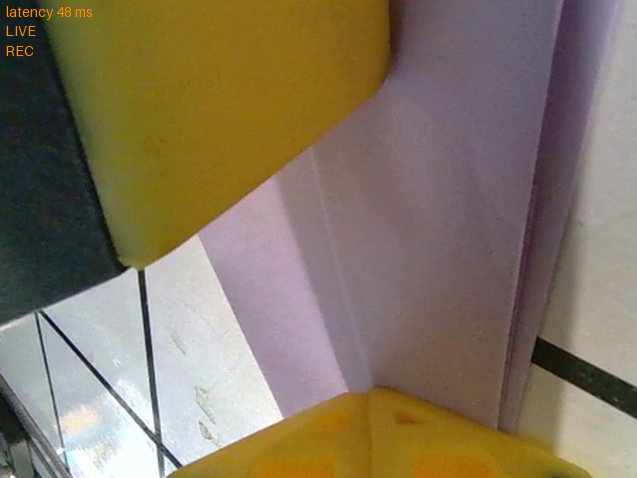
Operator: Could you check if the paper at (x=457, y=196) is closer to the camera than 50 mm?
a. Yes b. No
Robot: b
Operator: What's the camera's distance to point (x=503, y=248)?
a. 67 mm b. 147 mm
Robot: a
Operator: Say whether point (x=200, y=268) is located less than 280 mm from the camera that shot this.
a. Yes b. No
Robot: a
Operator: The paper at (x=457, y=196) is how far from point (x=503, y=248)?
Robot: 9 mm
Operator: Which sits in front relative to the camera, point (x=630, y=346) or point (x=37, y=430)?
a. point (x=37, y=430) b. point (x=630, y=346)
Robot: b
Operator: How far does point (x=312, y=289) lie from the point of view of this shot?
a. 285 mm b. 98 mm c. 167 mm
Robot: b
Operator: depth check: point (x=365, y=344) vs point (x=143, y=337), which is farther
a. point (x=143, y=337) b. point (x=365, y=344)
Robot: a
